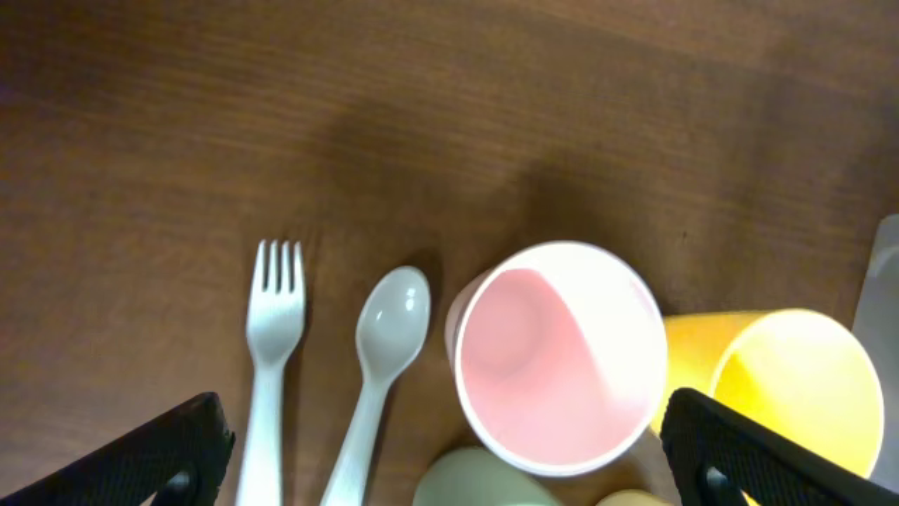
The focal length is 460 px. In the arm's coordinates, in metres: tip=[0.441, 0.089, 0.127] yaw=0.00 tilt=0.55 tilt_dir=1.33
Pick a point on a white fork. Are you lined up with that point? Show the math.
White fork: at (276, 314)
Spot straight below the gripper: (411, 341)
Error right in the image ≈ -0.065 m
Error up in the image ≈ 0.013 m
Image right, in the arm's axes = (cos(yaw), sin(yaw)) = (cos(0.00), sin(0.00)) = (1.000, 0.000)
Image up, in the arm's axes = (-sin(yaw), cos(yaw)) = (0.000, 1.000)
Move = error right * image right + error up * image up = -0.065 * (1.000, 0.000) + 0.013 * (0.000, 1.000) = (-0.065, 0.013) m
Target = tip + move = (0.441, 0.089) + (-0.065, 0.013) = (0.376, 0.102) m
Length of the move = sqrt((-0.065)^2 + 0.013^2) = 0.066 m
Lined up (within 0.02 m)? 0.066 >= 0.02, so no
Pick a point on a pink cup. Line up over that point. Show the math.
Pink cup: at (556, 349)
Spot straight below the gripper: (411, 341)
Error right in the image ≈ 0.067 m
Error up in the image ≈ -0.002 m
Image right, in the arm's axes = (cos(yaw), sin(yaw)) = (cos(0.00), sin(0.00)) = (1.000, 0.000)
Image up, in the arm's axes = (-sin(yaw), cos(yaw)) = (0.000, 1.000)
Move = error right * image right + error up * image up = 0.067 * (1.000, 0.000) + (-0.002) * (0.000, 1.000) = (0.067, -0.002) m
Target = tip + move = (0.441, 0.089) + (0.067, -0.002) = (0.508, 0.087) m
Length of the move = sqrt(0.067^2 + (-0.002)^2) = 0.067 m
Lined up to begin with (within 0.02 m)? 0.067 >= 0.02, so no
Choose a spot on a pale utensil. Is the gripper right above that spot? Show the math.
Pale utensil: at (391, 329)
Spot straight below the gripper: (411, 341)
Error right in the image ≈ -0.010 m
Error up in the image ≈ 0.006 m
Image right, in the arm's axes = (cos(yaw), sin(yaw)) = (cos(0.00), sin(0.00)) = (1.000, 0.000)
Image up, in the arm's axes = (-sin(yaw), cos(yaw)) = (0.000, 1.000)
Move = error right * image right + error up * image up = -0.010 * (1.000, 0.000) + 0.006 * (0.000, 1.000) = (-0.010, 0.006) m
Target = tip + move = (0.441, 0.089) + (-0.010, 0.006) = (0.431, 0.095) m
Length of the move = sqrt((-0.010)^2 + 0.006^2) = 0.012 m
Lined up (within 0.02 m)? 0.012 < 0.02, so yes
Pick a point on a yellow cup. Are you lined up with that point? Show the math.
Yellow cup: at (778, 363)
Spot straight below the gripper: (411, 341)
Error right in the image ≈ 0.160 m
Error up in the image ≈ -0.006 m
Image right, in the arm's axes = (cos(yaw), sin(yaw)) = (cos(0.00), sin(0.00)) = (1.000, 0.000)
Image up, in the arm's axes = (-sin(yaw), cos(yaw)) = (0.000, 1.000)
Move = error right * image right + error up * image up = 0.160 * (1.000, 0.000) + (-0.006) * (0.000, 1.000) = (0.160, -0.006) m
Target = tip + move = (0.441, 0.089) + (0.160, -0.006) = (0.601, 0.083) m
Length of the move = sqrt(0.160^2 + (-0.006)^2) = 0.160 m
Lined up (within 0.02 m)? 0.160 >= 0.02, so no
